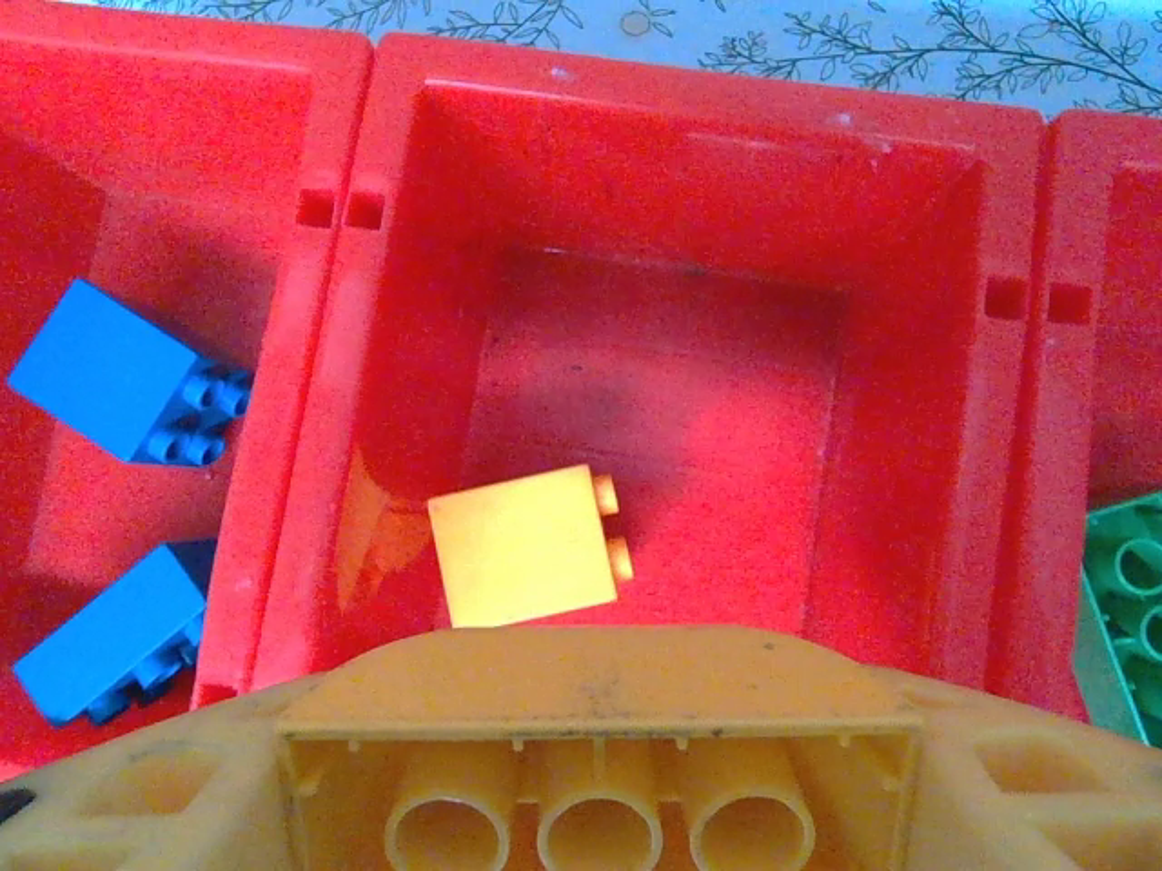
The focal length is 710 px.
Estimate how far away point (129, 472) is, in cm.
20.3
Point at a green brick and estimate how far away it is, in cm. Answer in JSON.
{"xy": [1130, 590], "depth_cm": 16.3}
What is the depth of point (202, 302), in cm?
20.6
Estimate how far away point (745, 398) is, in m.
0.19
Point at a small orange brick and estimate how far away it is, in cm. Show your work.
Position in the image: (527, 545)
Edge pixels: (440, 567), (603, 532)
Size in the image = sqrt((603 - 440)^2 + (567 - 532)^2) = 167 px
Actual size: about 3.8 cm
Distance from the camera = focal length * actual size / size in the image = 710 * 3.8 / 167 = 16.2 cm
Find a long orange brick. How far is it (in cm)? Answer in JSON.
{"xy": [598, 764], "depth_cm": 7.0}
